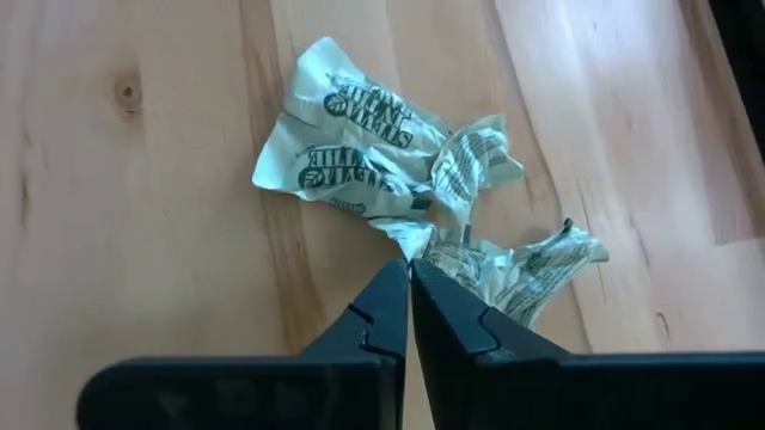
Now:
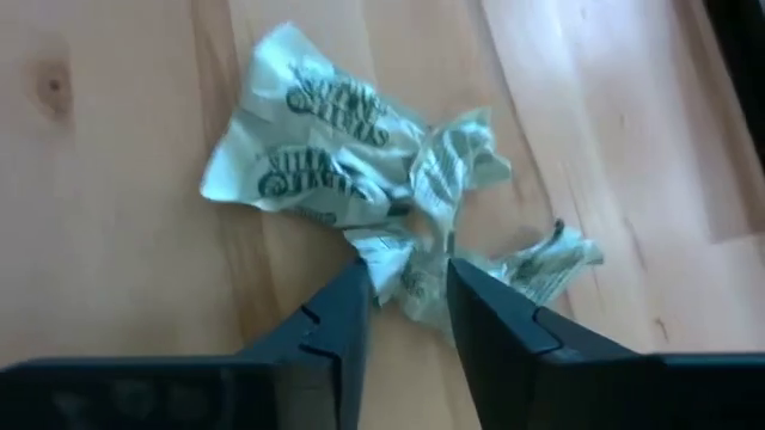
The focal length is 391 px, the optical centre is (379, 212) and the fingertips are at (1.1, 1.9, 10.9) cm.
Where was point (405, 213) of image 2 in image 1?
[427, 206]
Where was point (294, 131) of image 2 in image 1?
[330, 132]
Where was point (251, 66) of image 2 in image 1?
[294, 74]
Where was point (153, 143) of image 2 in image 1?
[210, 141]
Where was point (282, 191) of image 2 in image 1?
[319, 184]
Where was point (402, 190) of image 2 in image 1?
[424, 186]
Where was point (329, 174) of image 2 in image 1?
[360, 170]
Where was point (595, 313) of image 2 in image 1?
[599, 304]
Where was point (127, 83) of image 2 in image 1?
[187, 89]
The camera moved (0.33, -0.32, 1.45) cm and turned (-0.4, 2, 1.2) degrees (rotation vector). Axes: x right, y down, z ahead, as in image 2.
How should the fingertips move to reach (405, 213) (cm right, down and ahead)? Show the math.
In image 1: (427, 206)
Lens distortion: small, but there's too little parallax to triangulate reliably
Depth ≈ 11.2 cm
Right of the camera = (x - centre x) × depth / focal length = (405 - 379) × 11.2 / 391 = 0.7 cm
Down from the camera = (y - centre y) × depth / focal length = (213 - 212) × 11.2 / 391 = 0.0 cm
From the fingertips = (right, down, depth) - fingertips = (0.7, 0.0, 11.2) - (1.1, 1.9, 10.9) = (-0.4, -1.9, 0.3) cm
Is that point where the fingertips would close? maybe
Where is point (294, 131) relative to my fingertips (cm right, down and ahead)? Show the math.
In image 1: (330, 132)
Lens distortion: small
Without the rotation = (330, 132) rotated by (0.4, -2, -1.2) degrees = (314, 130)
Shift in x = 314 - 294 = 20 px
Pixels from centre = 314 - 379 = -65 px
Depth = (focal length × move right - pixels from centre × move ahead) / shift = (391 × 0.33 - (-65) × 1.45) / 20 = (129.03 - (-94.25)) / 20 = 223.28 / 20 = 11.2 cm
Right of the camera = (x - centre x) × depth / focal length = (294 - 379) × 11.2 / 391 = -2.4 cm
Down from the camera = (y - centre y) × depth / focal length = (131 - 212) × 11.2 / 391 = -2.3 cm
From the fingertips = (right, down, depth) - fingertips = (-2.4, -2.3, 11.2) - (1.1, 1.9, 10.9) = (-3.5, -4.2, 0.3) cm
Is that point where the fingertips would close? no
